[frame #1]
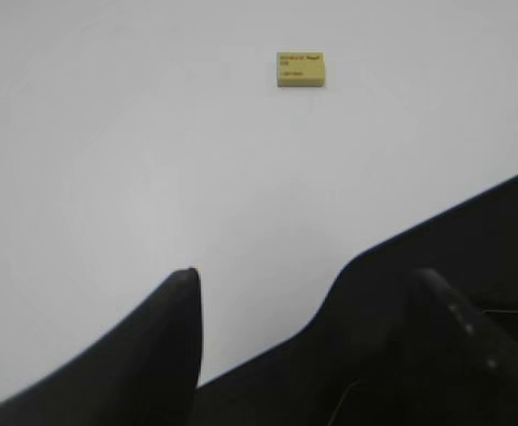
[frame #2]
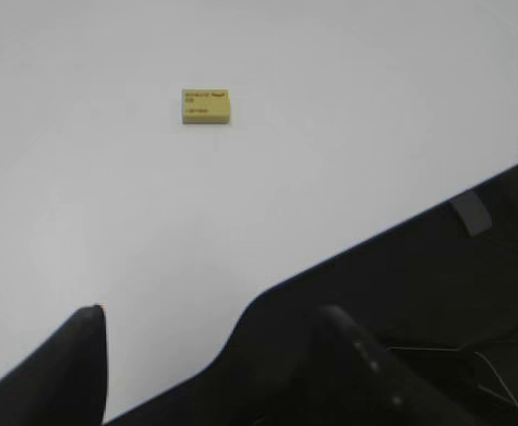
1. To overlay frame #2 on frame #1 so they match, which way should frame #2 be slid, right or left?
right
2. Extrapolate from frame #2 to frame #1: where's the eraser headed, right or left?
right
